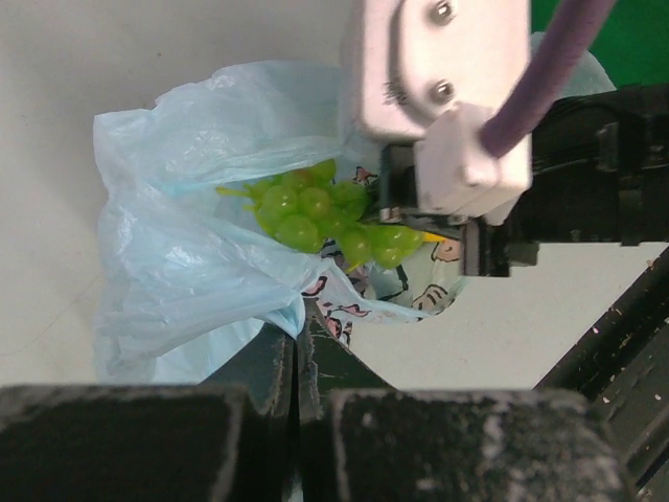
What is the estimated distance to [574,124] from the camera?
0.17m

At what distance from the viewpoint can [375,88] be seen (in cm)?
10.7

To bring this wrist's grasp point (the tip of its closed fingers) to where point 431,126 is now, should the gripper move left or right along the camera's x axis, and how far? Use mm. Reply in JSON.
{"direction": "right", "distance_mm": 35}

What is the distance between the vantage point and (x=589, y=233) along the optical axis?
17.2 centimetres

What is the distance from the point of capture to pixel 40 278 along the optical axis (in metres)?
0.38

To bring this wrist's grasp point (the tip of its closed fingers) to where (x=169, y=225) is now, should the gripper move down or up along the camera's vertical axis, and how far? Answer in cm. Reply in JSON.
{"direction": "up", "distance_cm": 3.0}

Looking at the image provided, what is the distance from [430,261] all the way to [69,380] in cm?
31.0

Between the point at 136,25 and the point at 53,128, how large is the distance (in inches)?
5.36

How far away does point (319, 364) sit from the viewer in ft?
0.29

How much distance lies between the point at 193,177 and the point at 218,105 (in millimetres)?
42

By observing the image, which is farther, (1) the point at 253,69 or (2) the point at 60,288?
(2) the point at 60,288

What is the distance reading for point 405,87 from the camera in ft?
0.35

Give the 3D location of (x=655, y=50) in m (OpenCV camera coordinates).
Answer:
(0.301, -0.188, 0.442)

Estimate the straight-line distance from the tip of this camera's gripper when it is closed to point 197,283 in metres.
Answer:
0.05

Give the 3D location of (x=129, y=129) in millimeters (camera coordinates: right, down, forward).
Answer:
(-97, -57, 205)

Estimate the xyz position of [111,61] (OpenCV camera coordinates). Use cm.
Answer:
(-22.6, -19.2, 43.7)

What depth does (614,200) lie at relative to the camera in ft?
0.53

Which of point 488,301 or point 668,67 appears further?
point 668,67

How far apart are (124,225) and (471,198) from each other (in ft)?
0.48

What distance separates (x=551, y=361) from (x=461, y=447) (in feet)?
1.25

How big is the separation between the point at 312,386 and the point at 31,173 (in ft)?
1.45

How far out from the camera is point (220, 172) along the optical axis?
0.22m

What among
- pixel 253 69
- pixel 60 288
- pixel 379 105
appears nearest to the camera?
pixel 379 105

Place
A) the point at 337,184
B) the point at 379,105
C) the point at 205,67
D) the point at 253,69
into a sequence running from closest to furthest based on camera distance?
the point at 379,105 → the point at 253,69 → the point at 337,184 → the point at 205,67

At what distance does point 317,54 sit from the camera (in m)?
0.44

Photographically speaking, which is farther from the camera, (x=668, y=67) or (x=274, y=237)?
(x=668, y=67)

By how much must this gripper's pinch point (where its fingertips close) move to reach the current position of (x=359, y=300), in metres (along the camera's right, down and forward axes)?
(0.026, 0.009, 0.109)
